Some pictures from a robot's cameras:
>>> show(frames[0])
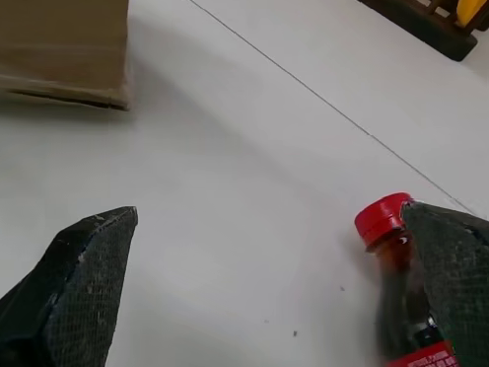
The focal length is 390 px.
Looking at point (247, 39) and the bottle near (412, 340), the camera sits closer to the bottle near (412, 340).
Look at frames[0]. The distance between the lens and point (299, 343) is 6.1 in.
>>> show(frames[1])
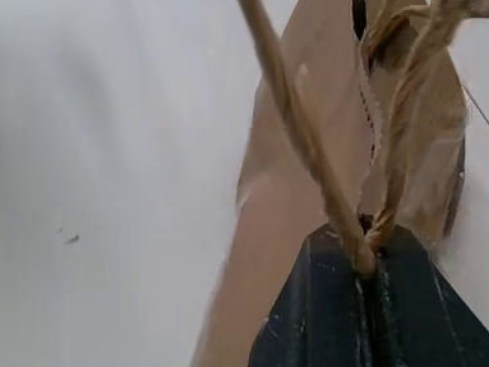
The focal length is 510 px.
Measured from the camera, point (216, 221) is 9.3 in away.
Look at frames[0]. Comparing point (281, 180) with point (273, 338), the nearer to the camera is point (273, 338).
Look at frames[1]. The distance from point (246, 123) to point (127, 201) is 2.9 in.
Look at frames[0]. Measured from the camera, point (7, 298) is 2.4 in away.
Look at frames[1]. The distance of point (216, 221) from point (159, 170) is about 1.7 in.
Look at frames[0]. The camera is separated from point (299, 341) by 6.1 in.
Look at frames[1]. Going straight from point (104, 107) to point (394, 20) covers 7.9 in.
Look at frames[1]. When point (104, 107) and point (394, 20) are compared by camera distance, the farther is point (104, 107).
